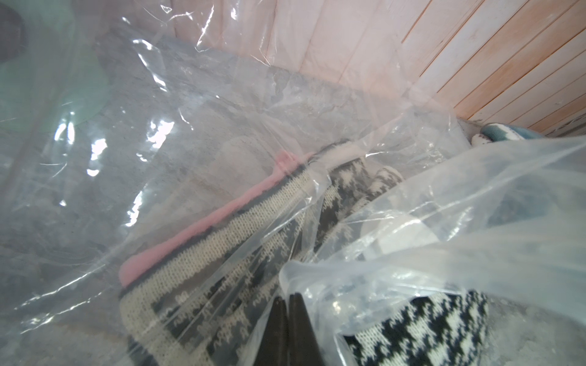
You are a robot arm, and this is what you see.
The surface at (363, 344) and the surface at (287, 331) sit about 11.2 cm from each other.
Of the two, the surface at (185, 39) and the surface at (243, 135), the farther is the surface at (185, 39).
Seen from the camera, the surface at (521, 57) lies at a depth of 35.2 cm.
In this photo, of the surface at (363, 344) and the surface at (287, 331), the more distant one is the surface at (363, 344).
